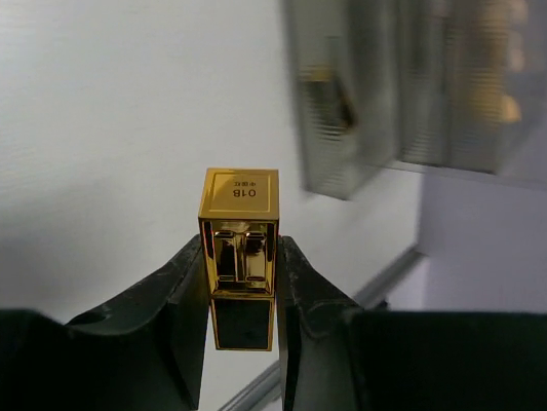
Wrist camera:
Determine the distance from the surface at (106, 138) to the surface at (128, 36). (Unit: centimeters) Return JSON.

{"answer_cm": 6.4}

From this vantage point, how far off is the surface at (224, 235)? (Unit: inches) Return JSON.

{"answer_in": 4.8}

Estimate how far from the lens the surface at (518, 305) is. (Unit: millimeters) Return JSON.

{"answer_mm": 730}

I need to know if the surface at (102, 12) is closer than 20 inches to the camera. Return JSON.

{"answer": true}

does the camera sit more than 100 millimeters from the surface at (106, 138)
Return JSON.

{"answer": true}

